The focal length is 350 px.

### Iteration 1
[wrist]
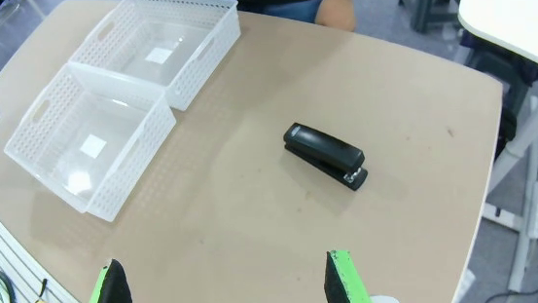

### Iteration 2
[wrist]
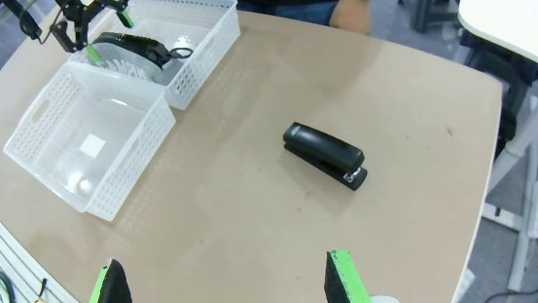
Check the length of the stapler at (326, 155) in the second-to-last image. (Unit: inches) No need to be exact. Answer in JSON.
{"value_in": 5}
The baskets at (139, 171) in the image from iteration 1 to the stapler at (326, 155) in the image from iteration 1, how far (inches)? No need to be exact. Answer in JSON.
{"value_in": 11}
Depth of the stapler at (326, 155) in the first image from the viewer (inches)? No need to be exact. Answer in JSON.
{"value_in": 17}
